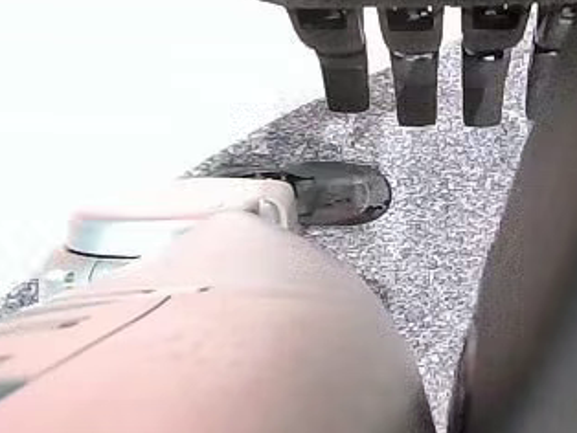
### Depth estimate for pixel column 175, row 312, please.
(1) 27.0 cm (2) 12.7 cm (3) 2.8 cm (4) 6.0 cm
2

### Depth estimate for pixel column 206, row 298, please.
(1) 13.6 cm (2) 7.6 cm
1

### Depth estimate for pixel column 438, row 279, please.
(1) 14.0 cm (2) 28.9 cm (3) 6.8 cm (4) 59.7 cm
4

